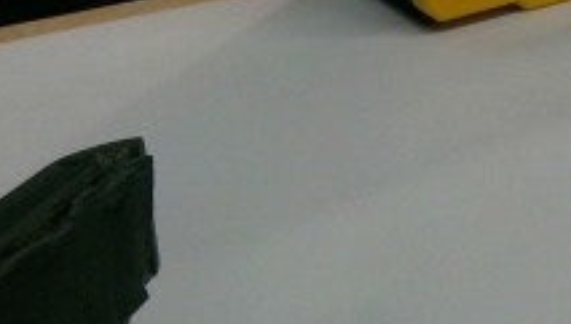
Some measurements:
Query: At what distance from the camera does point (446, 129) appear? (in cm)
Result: 26.3 centimetres
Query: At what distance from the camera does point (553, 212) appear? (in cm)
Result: 20.8 centimetres
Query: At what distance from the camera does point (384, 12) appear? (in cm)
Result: 38.1 centimetres
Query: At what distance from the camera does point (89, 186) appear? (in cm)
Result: 8.3 centimetres
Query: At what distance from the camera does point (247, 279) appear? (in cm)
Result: 20.7 centimetres
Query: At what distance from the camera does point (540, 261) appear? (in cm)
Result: 19.0 centimetres
